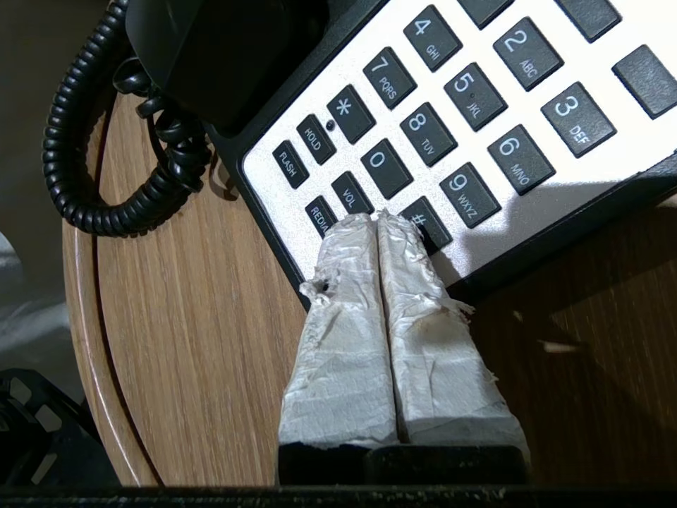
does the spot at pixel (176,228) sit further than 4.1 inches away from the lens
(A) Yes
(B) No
A
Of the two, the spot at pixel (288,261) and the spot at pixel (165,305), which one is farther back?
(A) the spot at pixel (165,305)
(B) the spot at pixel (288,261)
A
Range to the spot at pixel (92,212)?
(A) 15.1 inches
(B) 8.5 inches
B
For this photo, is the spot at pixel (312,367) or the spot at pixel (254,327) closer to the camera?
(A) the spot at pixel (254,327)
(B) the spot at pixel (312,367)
B
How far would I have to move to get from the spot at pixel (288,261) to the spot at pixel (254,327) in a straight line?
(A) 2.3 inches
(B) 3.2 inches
A
